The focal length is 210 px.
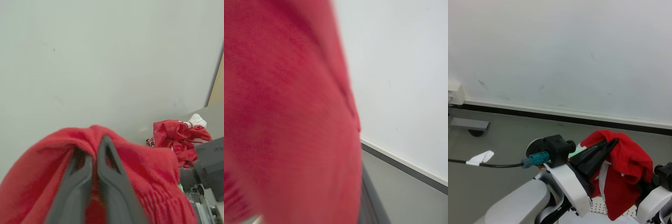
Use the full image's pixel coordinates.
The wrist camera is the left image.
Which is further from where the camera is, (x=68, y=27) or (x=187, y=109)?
(x=187, y=109)

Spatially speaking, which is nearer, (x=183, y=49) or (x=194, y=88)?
(x=183, y=49)

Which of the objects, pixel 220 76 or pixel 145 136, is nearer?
pixel 145 136

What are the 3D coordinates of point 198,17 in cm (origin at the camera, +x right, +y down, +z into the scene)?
(48.0, -52.4, 126.0)

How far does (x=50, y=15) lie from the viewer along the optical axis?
63.4cm

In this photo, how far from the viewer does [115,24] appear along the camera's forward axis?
2.731 feet

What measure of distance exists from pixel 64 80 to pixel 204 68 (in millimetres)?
1175

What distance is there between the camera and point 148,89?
113.6 cm

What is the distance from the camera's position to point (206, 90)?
172.4 cm

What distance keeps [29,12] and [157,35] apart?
0.632m

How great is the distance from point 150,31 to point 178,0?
0.231 m

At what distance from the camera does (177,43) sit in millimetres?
1192

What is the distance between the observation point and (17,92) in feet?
2.034

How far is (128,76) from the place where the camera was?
3.244ft

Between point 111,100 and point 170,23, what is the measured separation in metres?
0.483

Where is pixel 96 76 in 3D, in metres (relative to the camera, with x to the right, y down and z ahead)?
(-0.061, -0.137, 0.842)

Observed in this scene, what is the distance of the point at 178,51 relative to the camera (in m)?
1.230
